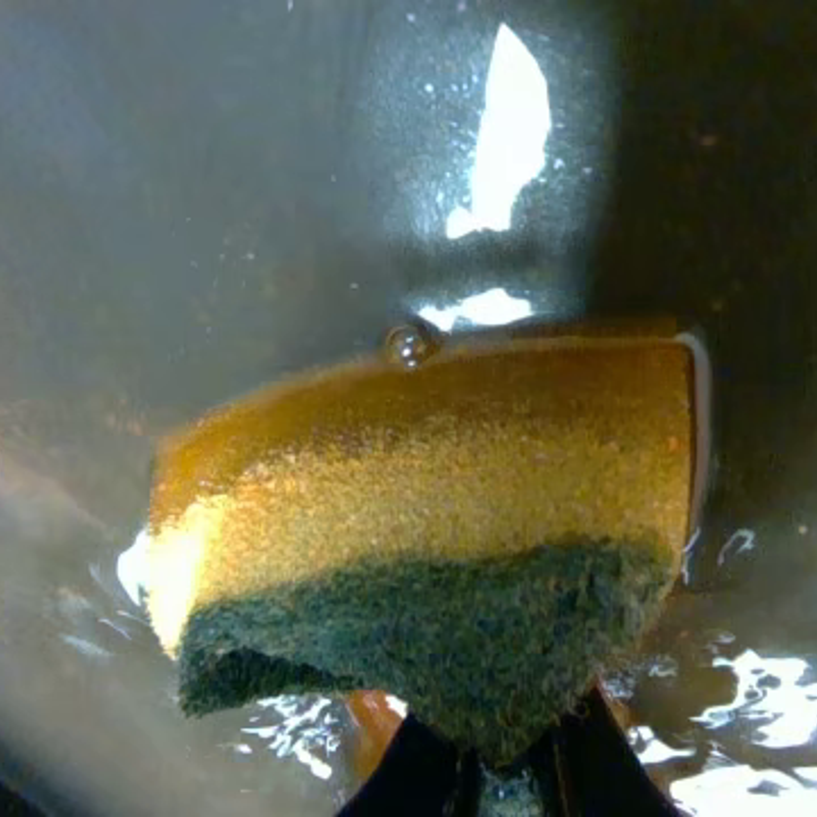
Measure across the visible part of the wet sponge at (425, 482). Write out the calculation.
Actual size ≈ 3.7 cm
Opposite edges: (418, 344), (440, 729)
Size in pixels = √((440 - 418)² + (729 - 344)²) = 386 px
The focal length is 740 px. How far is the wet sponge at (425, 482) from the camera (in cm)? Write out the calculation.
Distance from the camera = focal length × actual size / size in pixels = 740 × 3.7 / 386 = 7.1 cm
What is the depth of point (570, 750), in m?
0.066
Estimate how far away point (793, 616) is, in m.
0.086
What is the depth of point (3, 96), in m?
0.071
